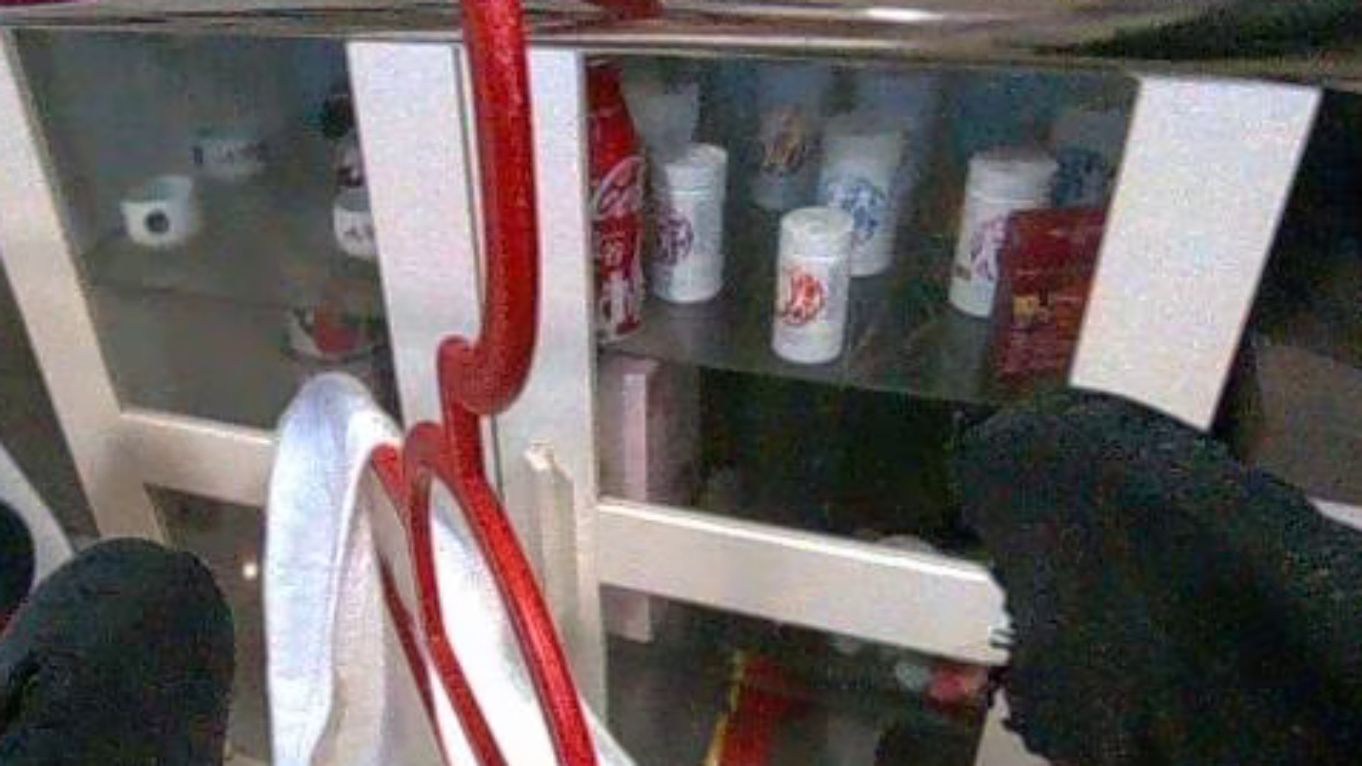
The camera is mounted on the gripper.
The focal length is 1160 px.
Give me a length estimate for the bottles. (Unit: mm) Answer in a sentence.
=> The object referred to as the bottles is roughly 93 millimeters long.
how wide would u say the bottles is
(Unit: mm) Answer in a sentence.
=> The real-world width of the bottles is close to 41 millimeters.
